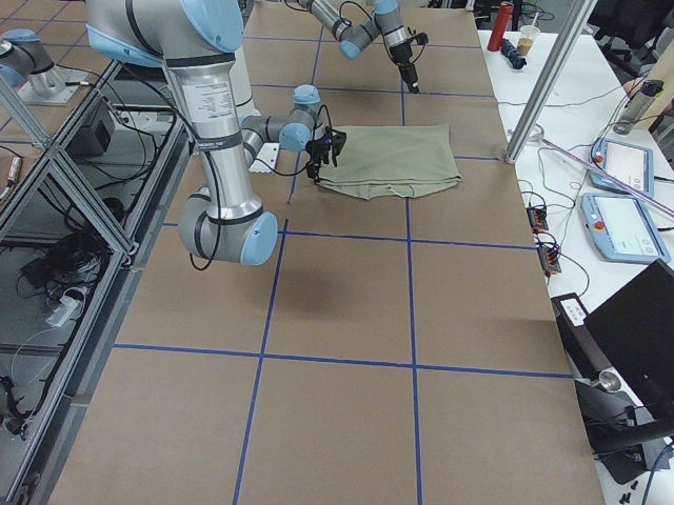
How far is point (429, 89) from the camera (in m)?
1.710
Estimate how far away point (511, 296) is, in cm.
112.3
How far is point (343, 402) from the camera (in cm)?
95.4
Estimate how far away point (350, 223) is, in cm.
127.3
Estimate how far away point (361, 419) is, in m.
0.932
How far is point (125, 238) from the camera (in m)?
2.106
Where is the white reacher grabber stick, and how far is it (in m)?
(580, 160), 1.584 m
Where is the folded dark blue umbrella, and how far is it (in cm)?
(509, 51), 202.7 cm
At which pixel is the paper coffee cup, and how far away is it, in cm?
(529, 34), 200.8 cm
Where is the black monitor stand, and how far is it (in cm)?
(625, 438), 89.7 cm
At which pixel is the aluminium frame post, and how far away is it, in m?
(561, 54), 1.094 m
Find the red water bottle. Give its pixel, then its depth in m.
(504, 16), 1.935 m
